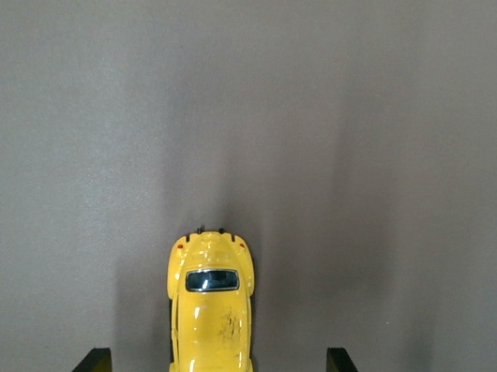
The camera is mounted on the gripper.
Move the jaws to point at the yellow beetle car seen at <209, 341>: how far each way? Measure in cm.
Answer:
0.5 cm left / 0.5 cm up
Distance of the yellow beetle car seen at <209, 341> from the lens?
a: 10.5 cm b: 41.5 cm c: 26.2 cm d: 16.6 cm
Answer:
d
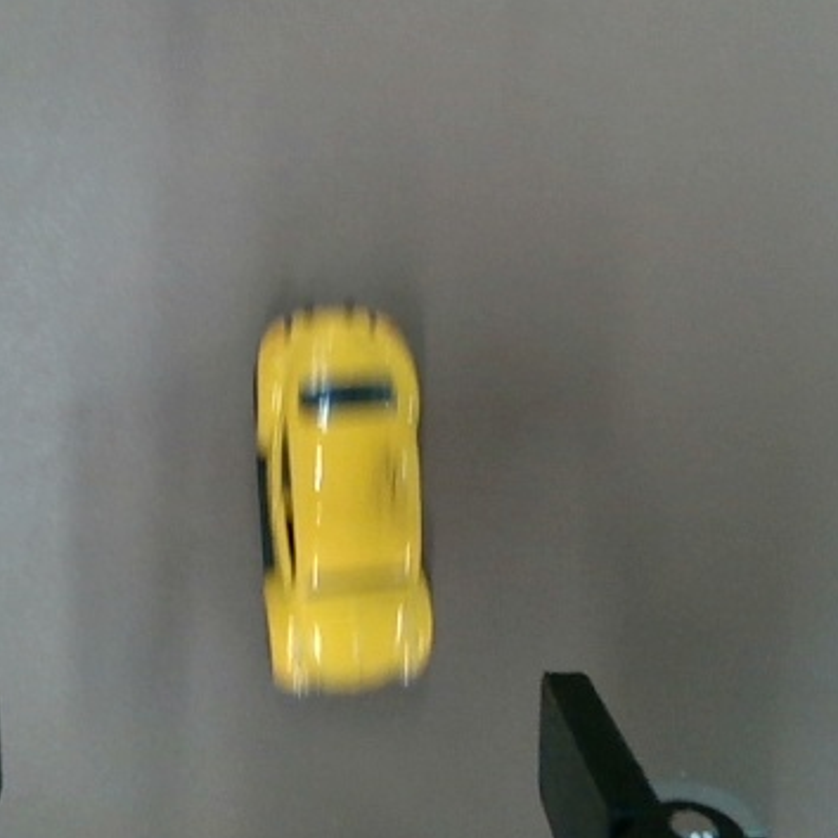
Move the jaws to point at the car: how far each way? Measure in cm.
Answer:
1.3 cm right / 1.0 cm up
Distance of the car from the lens?
a: 22.5 cm b: 35.9 cm
Answer:
a
